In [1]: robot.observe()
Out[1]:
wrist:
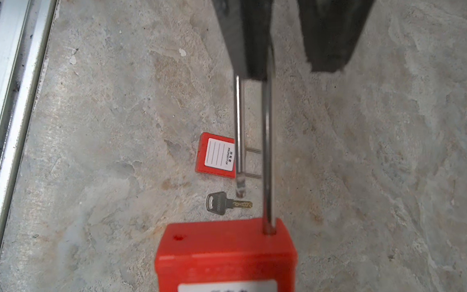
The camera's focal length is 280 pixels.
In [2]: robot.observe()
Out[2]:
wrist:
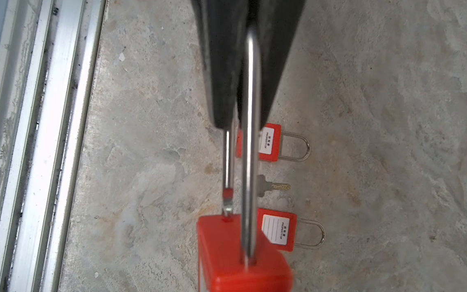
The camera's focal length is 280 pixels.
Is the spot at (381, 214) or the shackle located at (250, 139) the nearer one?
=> shackle located at (250, 139)
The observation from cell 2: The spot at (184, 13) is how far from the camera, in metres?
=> 0.33
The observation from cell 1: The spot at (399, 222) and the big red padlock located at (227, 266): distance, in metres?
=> 0.38
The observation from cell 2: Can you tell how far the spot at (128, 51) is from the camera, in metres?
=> 0.31
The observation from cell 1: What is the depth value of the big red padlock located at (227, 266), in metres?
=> 0.07
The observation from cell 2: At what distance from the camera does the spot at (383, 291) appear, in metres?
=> 0.34
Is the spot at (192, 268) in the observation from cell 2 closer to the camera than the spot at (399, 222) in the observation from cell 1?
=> Yes.
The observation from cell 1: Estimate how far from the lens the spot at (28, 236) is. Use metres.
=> 0.24
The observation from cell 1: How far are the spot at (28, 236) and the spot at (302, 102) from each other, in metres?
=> 0.32
